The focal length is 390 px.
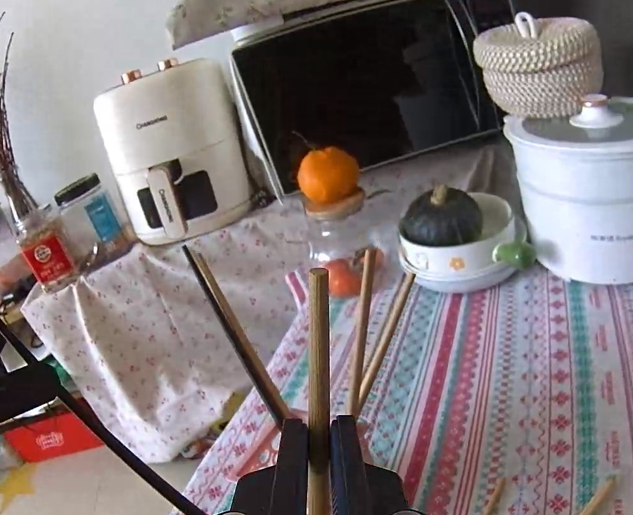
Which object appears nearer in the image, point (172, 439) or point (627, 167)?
point (627, 167)

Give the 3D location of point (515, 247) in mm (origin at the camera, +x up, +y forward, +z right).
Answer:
(15, 502, 226)

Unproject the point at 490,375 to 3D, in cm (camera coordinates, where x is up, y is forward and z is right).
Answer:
(-11.6, 43.9, 17.5)

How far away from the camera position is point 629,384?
1.176 feet

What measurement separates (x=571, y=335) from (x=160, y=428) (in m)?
0.696

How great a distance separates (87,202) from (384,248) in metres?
0.522

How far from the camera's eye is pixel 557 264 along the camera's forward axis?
1.689 feet

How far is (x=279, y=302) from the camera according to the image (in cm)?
84.2

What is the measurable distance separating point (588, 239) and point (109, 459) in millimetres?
1043

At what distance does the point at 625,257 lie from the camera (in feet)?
1.458

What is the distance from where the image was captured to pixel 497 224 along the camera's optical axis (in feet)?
1.836

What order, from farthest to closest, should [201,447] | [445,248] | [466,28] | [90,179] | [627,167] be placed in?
[201,447]
[90,179]
[466,28]
[445,248]
[627,167]

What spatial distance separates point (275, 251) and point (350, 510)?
73.8 centimetres

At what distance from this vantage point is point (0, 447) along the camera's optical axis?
0.951m

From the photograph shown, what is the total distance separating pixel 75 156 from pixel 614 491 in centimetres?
111.2

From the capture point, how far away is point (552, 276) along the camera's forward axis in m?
0.541

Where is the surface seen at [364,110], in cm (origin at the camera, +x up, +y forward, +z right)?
(22.7, 69.8, 7.3)

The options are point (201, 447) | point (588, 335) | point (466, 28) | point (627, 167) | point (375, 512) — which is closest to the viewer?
point (375, 512)

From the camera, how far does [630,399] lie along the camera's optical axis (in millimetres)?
343

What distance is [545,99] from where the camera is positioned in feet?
1.628

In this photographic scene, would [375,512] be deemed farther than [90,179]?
No

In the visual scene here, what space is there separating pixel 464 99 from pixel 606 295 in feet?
1.299

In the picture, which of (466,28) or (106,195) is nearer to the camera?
(466,28)
